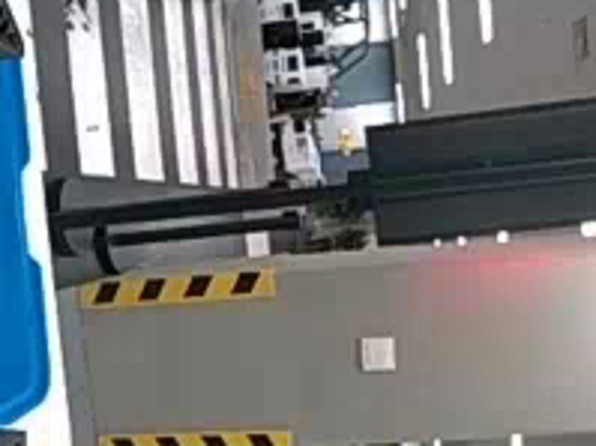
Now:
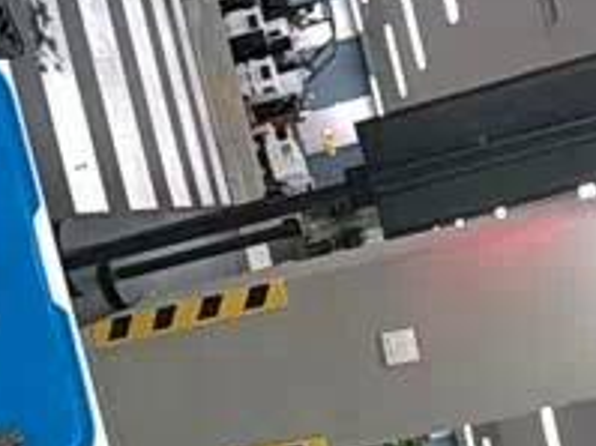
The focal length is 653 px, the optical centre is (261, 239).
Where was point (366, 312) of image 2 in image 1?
[352, 315]
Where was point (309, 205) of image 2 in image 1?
[313, 201]
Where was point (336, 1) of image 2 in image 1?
[375, 3]
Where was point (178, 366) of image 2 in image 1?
[158, 339]
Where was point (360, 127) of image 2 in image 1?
[371, 133]
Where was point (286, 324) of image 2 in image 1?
[270, 314]
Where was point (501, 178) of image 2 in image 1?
[502, 203]
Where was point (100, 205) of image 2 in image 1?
[106, 169]
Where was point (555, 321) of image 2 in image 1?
[534, 352]
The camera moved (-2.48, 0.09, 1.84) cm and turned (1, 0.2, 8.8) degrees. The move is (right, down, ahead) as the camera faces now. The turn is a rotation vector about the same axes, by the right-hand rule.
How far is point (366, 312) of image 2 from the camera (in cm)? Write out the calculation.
Same point in image 1: (352, 315)
Lens distortion: small
Without the rotation = (352, 315) rotated by (-1, -0.2, -8.8) degrees = (361, 312)
Parallax in x = 361 - 366 = -5 px, too small to triangulate
Estimated depth ≈ 249.8 cm
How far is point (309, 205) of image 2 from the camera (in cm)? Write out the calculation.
Same point in image 1: (313, 201)
Lens distortion: small
Without the rotation = (313, 201) rotated by (-1, -0.2, -8.8) degrees = (305, 205)
Parallax in x = 305 - 309 = -4 px, too small to triangulate
Estimated depth ≈ 174.7 cm
